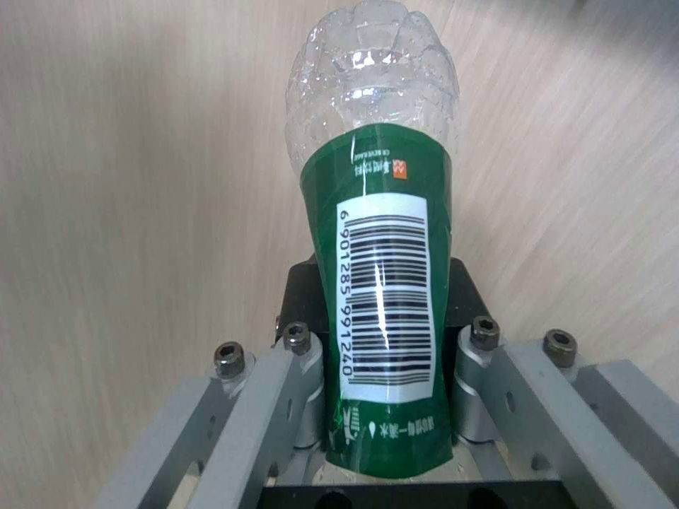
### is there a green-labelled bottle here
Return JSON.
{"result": true}

